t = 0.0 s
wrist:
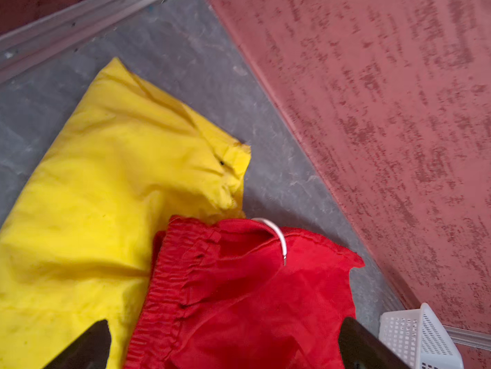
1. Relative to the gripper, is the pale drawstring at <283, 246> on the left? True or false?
false
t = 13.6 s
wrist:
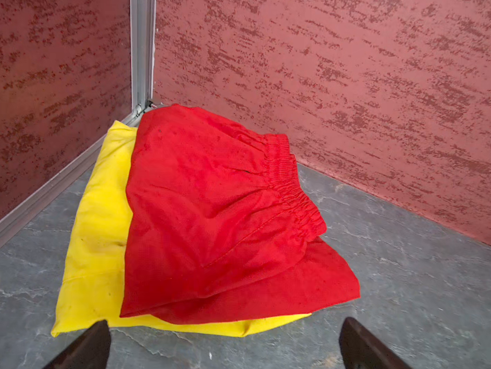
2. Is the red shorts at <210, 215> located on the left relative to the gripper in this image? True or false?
true
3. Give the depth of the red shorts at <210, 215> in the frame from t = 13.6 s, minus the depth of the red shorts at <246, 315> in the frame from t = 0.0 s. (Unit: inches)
-2
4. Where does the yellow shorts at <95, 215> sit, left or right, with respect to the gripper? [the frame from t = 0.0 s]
left
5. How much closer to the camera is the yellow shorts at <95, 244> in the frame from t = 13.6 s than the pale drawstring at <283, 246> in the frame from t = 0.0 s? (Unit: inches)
3
